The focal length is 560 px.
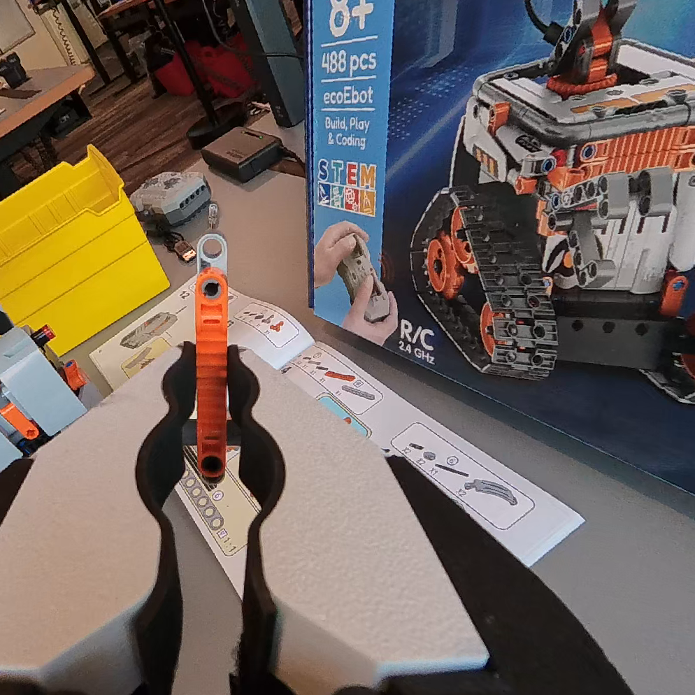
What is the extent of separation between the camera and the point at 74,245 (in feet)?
1.412

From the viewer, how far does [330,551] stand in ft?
0.253

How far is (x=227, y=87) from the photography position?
3.690 meters

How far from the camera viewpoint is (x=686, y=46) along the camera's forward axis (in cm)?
18.0

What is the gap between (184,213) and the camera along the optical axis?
0.586 meters

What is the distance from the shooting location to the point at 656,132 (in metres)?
0.190

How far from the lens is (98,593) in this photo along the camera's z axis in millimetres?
64

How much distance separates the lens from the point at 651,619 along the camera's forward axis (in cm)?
20.4

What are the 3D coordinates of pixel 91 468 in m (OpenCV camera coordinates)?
(-0.042, 0.020, 0.084)

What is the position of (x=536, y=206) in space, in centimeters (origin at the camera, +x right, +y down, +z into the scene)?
(6.1, -4.7, 22.4)

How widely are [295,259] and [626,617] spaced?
331mm

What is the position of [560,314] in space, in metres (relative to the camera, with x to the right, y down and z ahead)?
(0.070, -0.009, 0.227)

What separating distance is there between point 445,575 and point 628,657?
0.156 meters

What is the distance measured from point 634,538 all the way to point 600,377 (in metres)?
0.060

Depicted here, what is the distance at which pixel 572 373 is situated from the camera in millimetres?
229
